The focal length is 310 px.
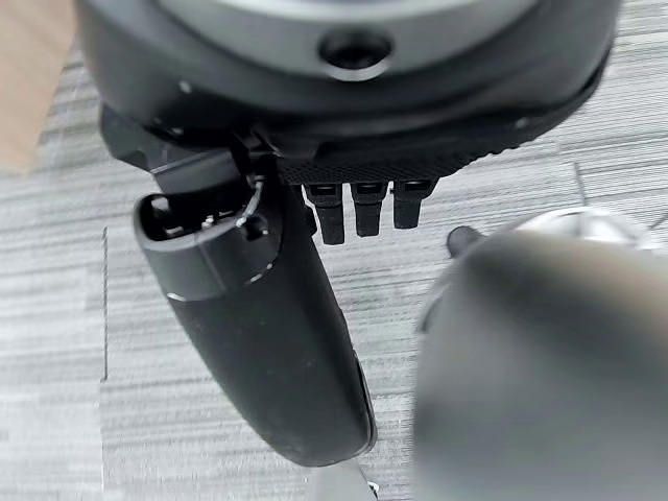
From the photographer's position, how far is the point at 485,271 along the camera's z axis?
0.476 ft

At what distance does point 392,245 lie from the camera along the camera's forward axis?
0.52 m

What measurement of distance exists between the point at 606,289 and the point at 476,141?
89 mm

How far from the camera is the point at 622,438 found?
0.08 m

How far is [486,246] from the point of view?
0.590 feet

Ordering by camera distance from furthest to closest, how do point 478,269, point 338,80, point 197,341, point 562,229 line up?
point 562,229, point 478,269, point 197,341, point 338,80

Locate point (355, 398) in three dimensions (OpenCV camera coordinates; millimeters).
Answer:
(6, 40, 92)

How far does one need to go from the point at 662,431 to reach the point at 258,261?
0.10 metres

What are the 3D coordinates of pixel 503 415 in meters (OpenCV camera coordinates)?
(0.053, 0.048, 0.098)

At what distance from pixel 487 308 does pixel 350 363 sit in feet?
0.23

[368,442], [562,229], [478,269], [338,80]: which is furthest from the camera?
[562,229]

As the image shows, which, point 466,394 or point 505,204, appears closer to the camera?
point 466,394

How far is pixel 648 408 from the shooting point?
7.9cm

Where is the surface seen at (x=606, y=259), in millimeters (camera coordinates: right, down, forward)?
(107, -1, 124)

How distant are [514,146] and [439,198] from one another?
1.553 feet

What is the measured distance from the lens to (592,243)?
132 mm

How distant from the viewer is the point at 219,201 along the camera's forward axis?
6.1 centimetres

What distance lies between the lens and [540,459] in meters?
0.09

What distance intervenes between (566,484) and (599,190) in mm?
508

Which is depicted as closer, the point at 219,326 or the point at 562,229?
the point at 219,326

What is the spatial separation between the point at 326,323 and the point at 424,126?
1.92 inches

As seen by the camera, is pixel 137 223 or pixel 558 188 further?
pixel 558 188

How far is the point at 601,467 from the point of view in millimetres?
75
